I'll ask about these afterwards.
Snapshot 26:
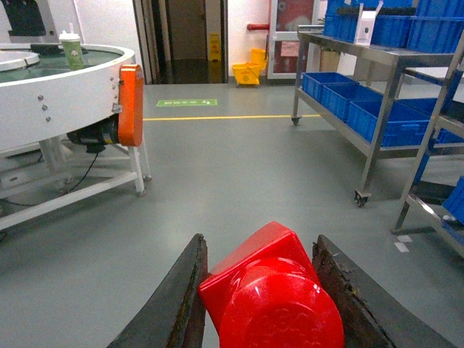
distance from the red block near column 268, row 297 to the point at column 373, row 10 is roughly 2.26 m
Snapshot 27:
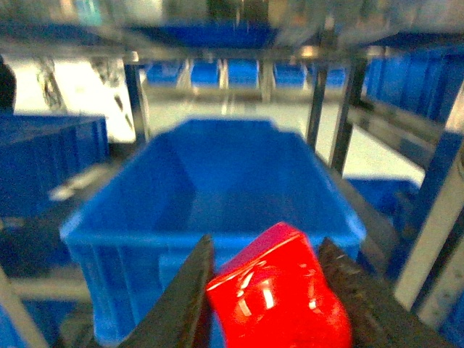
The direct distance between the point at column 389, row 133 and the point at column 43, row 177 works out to 0.90 m.
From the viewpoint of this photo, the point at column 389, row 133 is 0.76 m away.
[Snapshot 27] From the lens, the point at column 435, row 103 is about 0.67 m away.
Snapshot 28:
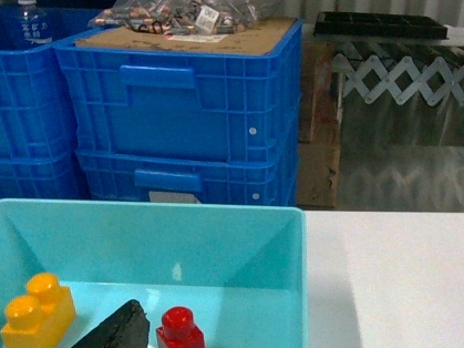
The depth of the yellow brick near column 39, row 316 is 0.40 m.
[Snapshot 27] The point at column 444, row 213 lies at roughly 0.37 m from the camera.
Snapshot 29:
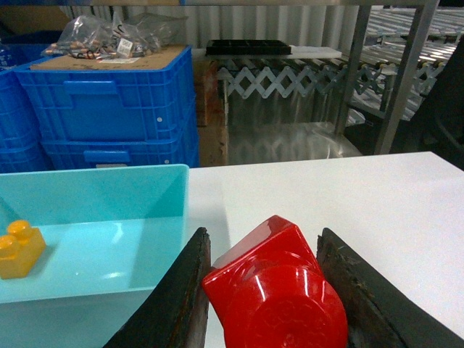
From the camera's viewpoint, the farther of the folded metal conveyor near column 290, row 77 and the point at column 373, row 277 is the folded metal conveyor near column 290, row 77.
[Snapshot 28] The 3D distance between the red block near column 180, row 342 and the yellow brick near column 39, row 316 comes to 0.13 m.
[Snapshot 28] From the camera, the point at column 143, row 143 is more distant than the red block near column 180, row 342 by 0.33 m.
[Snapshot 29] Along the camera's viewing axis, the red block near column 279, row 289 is 0.07 m out.
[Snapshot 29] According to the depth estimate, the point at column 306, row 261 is 0.08 m from the camera.
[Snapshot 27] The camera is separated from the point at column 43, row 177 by 0.75 m.
